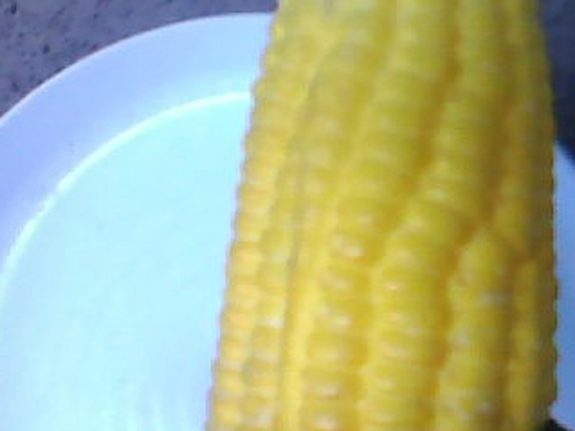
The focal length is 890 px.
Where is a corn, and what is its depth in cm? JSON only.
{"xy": [386, 381], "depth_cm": 10.3}
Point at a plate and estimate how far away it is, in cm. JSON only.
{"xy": [49, 339], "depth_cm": 23.0}
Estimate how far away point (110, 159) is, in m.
0.227
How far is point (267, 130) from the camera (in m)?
0.116
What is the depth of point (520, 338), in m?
0.109
